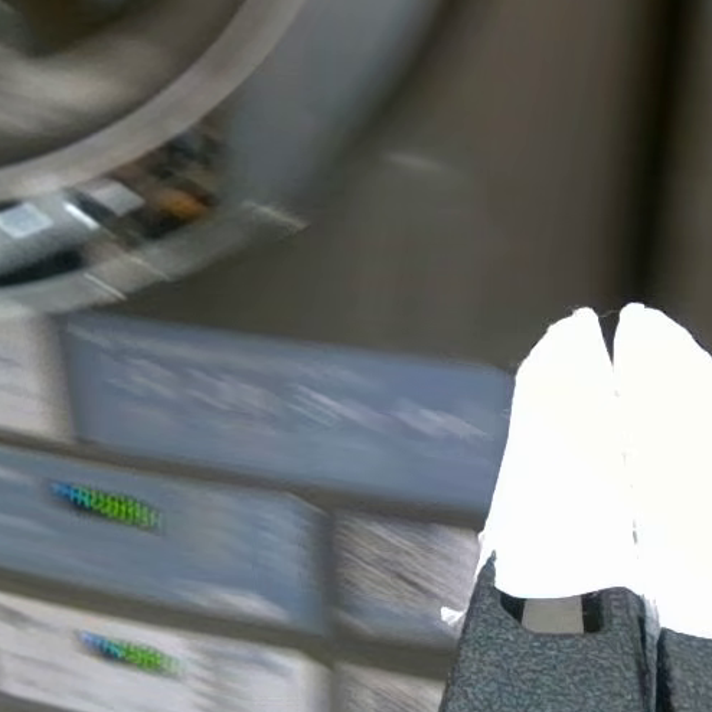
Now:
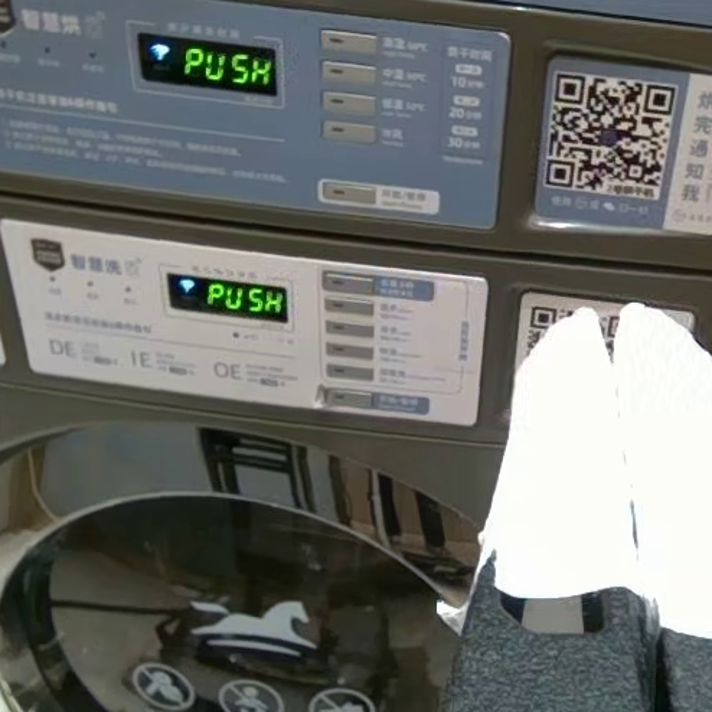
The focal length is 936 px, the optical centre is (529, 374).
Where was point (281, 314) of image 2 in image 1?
[162, 668]
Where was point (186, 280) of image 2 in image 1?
[92, 638]
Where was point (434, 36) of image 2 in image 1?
[251, 496]
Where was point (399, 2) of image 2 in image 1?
[224, 473]
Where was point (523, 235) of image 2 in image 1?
[335, 630]
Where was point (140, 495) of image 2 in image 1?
out of view
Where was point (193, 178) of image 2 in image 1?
[92, 572]
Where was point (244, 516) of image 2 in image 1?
out of view
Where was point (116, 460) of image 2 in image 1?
out of view
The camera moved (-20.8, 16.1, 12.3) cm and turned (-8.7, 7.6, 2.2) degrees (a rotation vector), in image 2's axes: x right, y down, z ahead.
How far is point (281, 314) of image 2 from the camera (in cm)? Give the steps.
Match in image 1: (162, 668)
Lens distortion: small
Corrected for the turn = (162, 668) rotated by (8.7, -7.6, -2.2) degrees = (37, 547)
Parallax in x = 37 - 281 = -244 px
Pixels from centre = 37 - 529 = -492 px
Depth = (focal length · move right - pixels from centre · move ahead) / parallax = (936 · (-20.8) - (-492) · 12.3) / (-244) = (-19468.8 - (-6051.6)) / (-244) = -13417.2 / (-244) = 55.0 cm
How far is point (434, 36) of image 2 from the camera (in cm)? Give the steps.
Match in image 1: (251, 496)
Lens distortion: small
Corrected for the turn = (251, 496) rotated by (8.7, -7.6, -2.2) degrees = (115, 369)
Parallax in y = 369 - 36 = 333 px
Pixels from centre = 369 - 374 = -5 px
Depth = (focal length · move down - pixels from centre · move ahead) / parallax = (936 · 16.1 - (-5) · 12.3) / 333 = (15069.6 - (-61.5)) / 333 = 15131.1 / 333 = 45.4 cm
